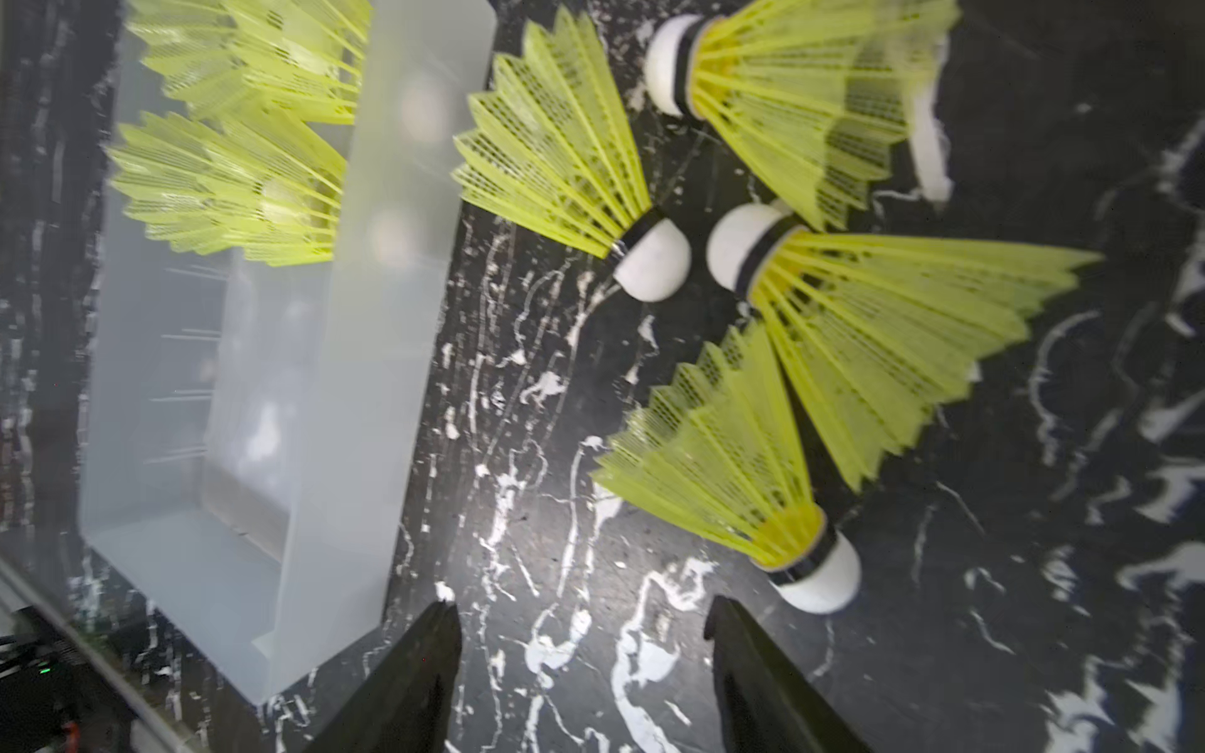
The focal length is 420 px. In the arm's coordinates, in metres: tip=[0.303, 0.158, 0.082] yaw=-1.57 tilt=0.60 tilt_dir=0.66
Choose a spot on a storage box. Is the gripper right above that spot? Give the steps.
Storage box: pixel (365, 325)
Spot straight below the gripper: (660, 524)
Error right in the picture: about -0.108 m
Error up in the picture: about 0.070 m
Picture right, in the arm's axes = (cos(yaw), sin(yaw)) = (cos(-1.57), sin(-1.57)) = (0.001, -1.000)
Picture up, in the arm's axes = (-sin(yaw), cos(yaw)) = (1.000, 0.001)
Move = error right * picture right + error up * picture up = -0.108 * (0.001, -1.000) + 0.070 * (1.000, 0.001) = (0.070, 0.108) m
Goal = tip + move = (0.303, 0.158) + (0.070, 0.108) = (0.373, 0.266) m
Distance to move = sqrt(0.070^2 + 0.108^2) = 0.129 m
Lined up (within 0.02 m)? 0.129 >= 0.02, so no
